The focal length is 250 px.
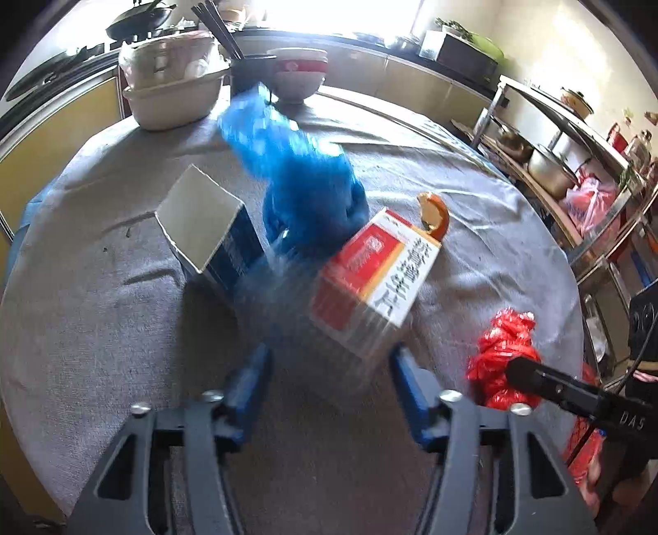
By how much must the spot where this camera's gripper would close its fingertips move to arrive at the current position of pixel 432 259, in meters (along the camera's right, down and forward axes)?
(0.061, -0.048, 0.010)

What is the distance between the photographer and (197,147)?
9.76 inches

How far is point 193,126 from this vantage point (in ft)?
0.931

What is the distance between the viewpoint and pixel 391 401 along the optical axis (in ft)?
0.447

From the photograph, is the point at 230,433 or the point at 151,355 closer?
the point at 230,433

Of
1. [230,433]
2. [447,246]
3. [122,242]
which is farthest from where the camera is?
[447,246]

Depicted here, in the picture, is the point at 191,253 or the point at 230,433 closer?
the point at 230,433

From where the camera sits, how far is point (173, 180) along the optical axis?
20.7 cm

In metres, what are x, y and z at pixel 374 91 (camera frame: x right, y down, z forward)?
(0.262, -1.078, 1.119)

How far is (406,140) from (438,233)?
0.870ft

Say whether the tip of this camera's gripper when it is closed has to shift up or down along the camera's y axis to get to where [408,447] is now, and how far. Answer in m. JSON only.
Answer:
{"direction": "down", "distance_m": 0.063}

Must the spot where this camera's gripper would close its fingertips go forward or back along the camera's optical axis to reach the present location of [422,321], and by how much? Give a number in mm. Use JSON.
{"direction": "forward", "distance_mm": 42}

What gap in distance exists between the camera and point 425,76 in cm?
100.3

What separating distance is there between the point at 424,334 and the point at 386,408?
6.0 centimetres

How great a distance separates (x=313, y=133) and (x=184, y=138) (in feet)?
0.596

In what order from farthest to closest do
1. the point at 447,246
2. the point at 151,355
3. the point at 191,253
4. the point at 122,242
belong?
the point at 447,246 → the point at 122,242 → the point at 151,355 → the point at 191,253

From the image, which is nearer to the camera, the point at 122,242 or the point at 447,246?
the point at 122,242

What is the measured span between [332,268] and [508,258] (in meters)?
0.248

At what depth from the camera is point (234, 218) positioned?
0.102 meters

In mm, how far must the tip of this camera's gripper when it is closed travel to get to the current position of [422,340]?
74

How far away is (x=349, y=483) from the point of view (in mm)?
105

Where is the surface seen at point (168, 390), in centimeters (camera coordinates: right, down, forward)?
(-9.0, 6.1, 11.2)

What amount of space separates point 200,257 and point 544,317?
318mm

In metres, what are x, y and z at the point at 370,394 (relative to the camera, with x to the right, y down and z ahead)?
(0.025, 0.066, 0.137)

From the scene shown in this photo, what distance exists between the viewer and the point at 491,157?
91.8 centimetres

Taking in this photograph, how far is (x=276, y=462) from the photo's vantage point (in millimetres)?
105

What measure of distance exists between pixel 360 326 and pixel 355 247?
4.2cm
